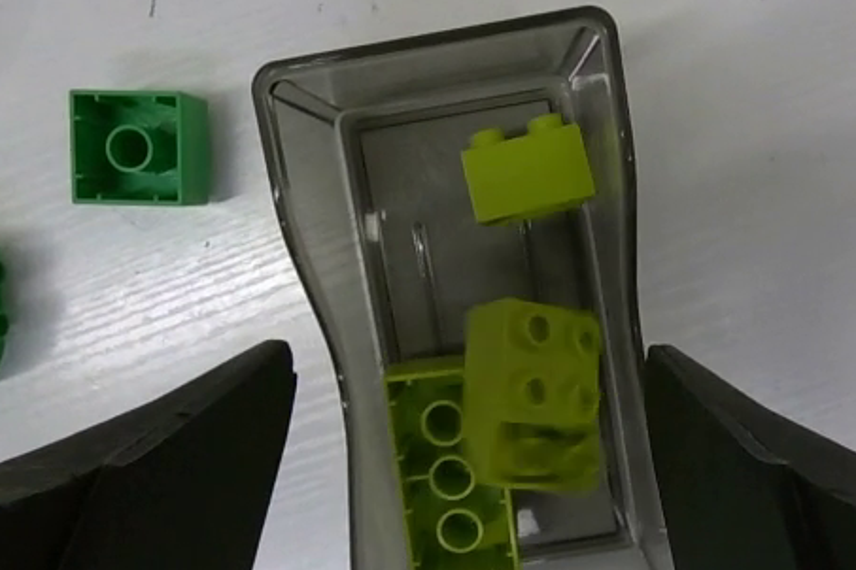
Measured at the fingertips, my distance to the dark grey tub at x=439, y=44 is 3 inches.
